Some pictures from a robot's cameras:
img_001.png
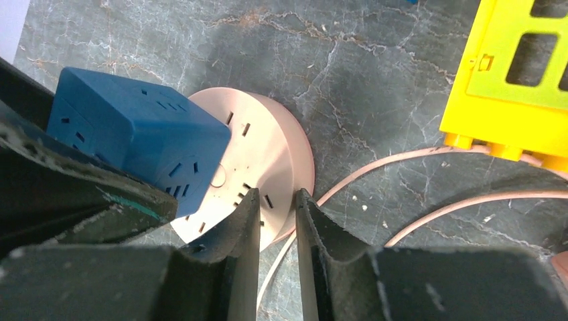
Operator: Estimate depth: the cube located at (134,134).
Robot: Roughly 108 mm.
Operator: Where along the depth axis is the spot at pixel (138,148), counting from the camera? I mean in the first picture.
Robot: Roughly 112 mm from the viewpoint.
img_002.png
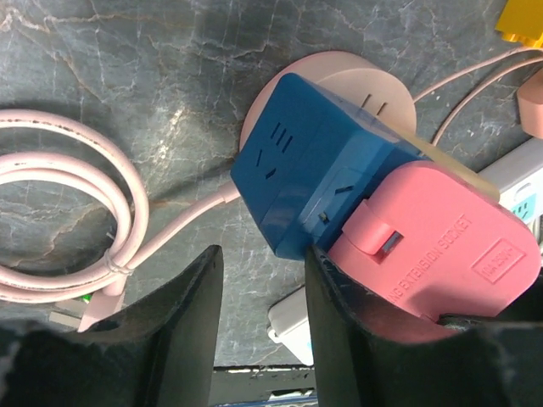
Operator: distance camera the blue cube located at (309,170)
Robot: 132 mm.
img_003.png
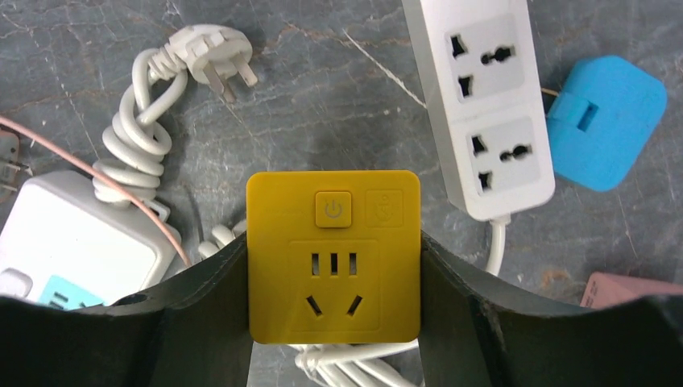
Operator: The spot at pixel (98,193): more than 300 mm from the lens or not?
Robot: No
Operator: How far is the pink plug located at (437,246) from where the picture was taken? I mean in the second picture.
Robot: The camera is 127 mm from the pink plug located at (437,246).
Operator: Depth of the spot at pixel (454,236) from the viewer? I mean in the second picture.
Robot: Close to 126 mm.
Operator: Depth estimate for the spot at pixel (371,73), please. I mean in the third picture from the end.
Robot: Its depth is about 152 mm.
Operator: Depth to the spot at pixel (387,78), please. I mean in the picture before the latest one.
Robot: It's 199 mm away.
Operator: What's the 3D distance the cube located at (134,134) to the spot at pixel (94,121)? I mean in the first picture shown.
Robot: Straight line: 24 mm.
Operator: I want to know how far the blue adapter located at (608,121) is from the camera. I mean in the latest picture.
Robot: I'd say 185 mm.
